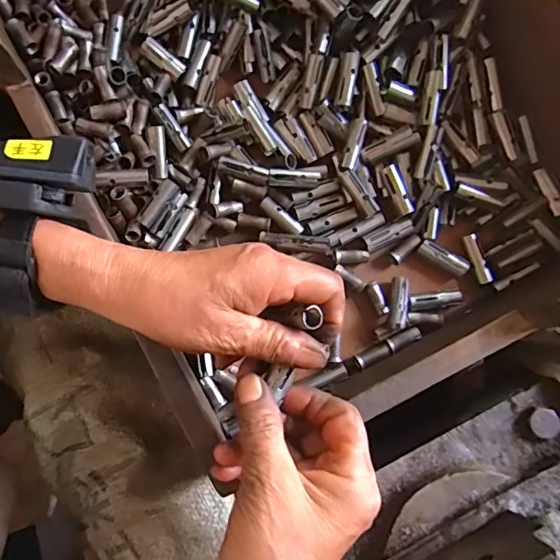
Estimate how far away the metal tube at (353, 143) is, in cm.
35.1
